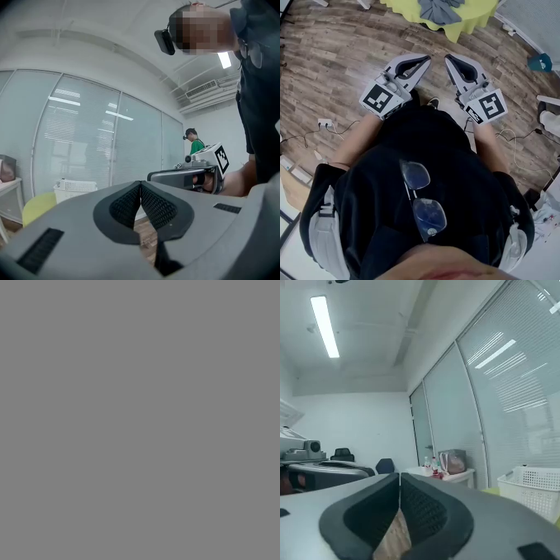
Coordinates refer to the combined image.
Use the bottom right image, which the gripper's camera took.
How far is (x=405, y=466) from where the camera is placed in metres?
2.899

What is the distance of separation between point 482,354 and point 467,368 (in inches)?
9.56

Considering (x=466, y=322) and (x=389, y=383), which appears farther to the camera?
(x=389, y=383)

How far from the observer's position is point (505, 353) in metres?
0.945

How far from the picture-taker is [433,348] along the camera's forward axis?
1934 millimetres

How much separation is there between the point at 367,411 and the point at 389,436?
832mm

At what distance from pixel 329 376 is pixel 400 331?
2.182m

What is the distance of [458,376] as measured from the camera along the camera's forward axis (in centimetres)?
152.1

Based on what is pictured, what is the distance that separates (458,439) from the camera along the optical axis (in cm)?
164.9

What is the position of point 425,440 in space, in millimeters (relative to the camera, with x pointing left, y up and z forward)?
(-123, -427, 2583)

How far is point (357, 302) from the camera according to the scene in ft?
4.645

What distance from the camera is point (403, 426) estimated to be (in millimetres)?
3062

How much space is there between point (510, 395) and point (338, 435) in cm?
313.5

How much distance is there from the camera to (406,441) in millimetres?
3020

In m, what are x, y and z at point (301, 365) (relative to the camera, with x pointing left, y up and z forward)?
(3.081, 1.410, 2.191)

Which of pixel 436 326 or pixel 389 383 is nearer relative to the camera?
pixel 436 326

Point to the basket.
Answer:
[538, 491]

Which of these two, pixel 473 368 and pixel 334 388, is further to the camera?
pixel 334 388
